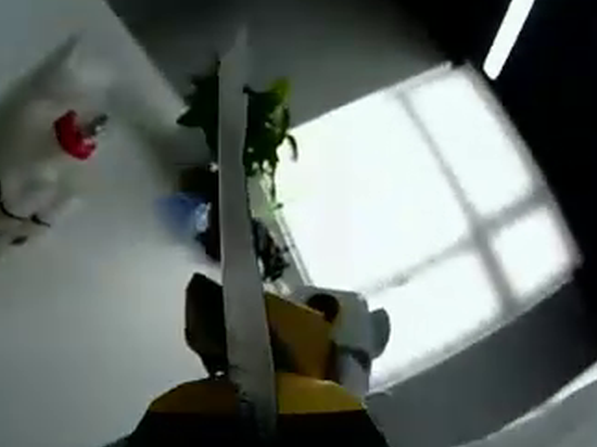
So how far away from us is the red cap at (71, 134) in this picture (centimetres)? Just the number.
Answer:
24.9
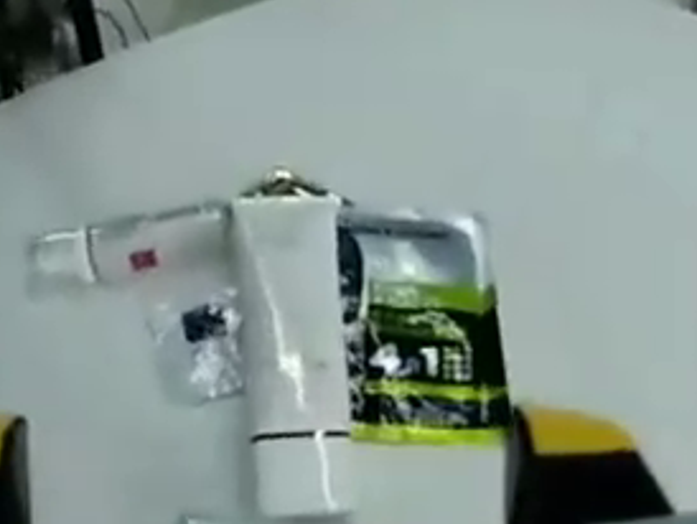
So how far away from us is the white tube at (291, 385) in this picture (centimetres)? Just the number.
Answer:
22.2
